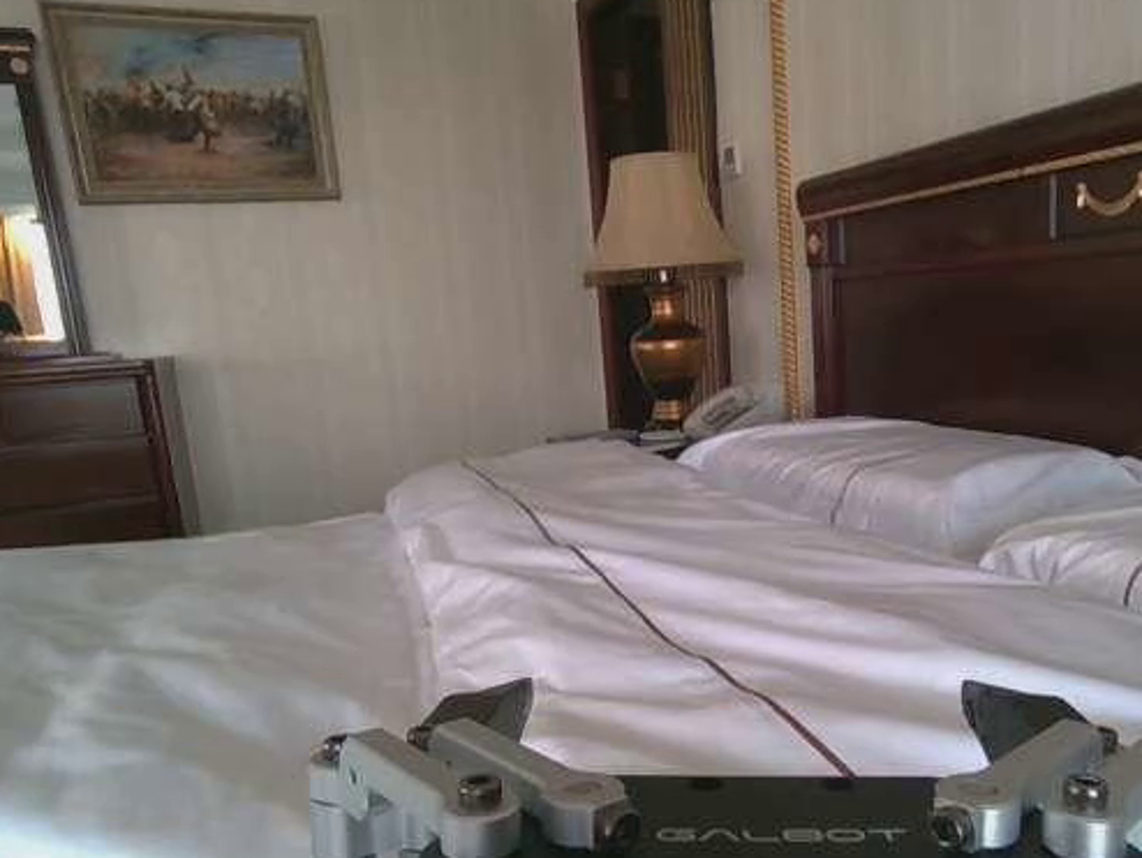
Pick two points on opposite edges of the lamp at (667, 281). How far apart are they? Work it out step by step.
True size ≈ 57.4 cm
Edge pixels: (615, 161), (702, 360)
Apparent size = sqrt((702 - 615)^2 + (360 - 161)^2) = 217 px
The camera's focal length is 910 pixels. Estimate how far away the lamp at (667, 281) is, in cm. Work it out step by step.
Depth = focal length * true size / apparent size = 910 * 57.4 / 217 = 240.7 cm
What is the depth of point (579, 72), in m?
3.536
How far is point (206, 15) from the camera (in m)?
3.007
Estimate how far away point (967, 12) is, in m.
1.612
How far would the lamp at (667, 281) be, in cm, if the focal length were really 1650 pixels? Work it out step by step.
Depth = focal length * true size / apparent size = 1650 * 57.4 / 217 = 436.5 cm
